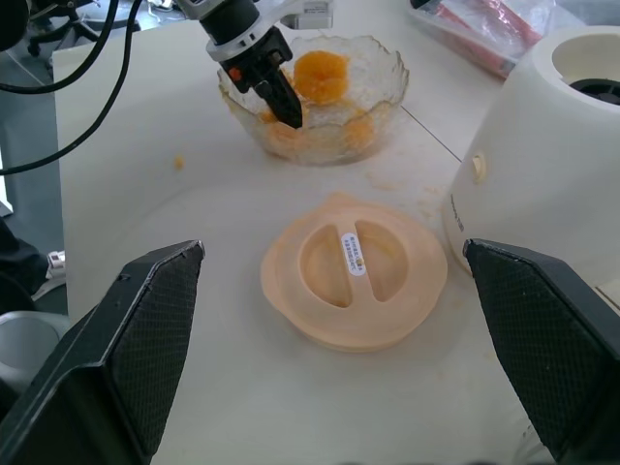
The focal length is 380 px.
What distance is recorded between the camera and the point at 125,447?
61mm

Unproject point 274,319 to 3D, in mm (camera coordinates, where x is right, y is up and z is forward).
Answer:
(-24, -63, 282)

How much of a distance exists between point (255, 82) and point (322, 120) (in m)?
0.109

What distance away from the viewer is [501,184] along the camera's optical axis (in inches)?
9.35

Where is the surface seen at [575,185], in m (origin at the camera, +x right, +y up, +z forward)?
(0.146, 0.027, 0.205)

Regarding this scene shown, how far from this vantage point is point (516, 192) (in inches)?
9.06

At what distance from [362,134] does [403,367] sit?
0.657ft

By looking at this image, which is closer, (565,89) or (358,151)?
(565,89)

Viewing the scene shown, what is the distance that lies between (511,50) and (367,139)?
8.96 inches

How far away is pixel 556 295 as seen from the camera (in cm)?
6.7

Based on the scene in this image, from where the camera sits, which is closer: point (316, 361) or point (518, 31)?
point (316, 361)

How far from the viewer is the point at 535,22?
1.459 ft

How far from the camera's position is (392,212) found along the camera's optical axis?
0.307 m

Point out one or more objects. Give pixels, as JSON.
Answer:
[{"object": "wavy-edged glass bowl", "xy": [387, 73]}]

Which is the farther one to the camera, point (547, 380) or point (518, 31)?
point (518, 31)

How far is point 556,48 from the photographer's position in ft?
0.713

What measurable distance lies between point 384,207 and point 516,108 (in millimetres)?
120

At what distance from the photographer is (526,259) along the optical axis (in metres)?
0.077
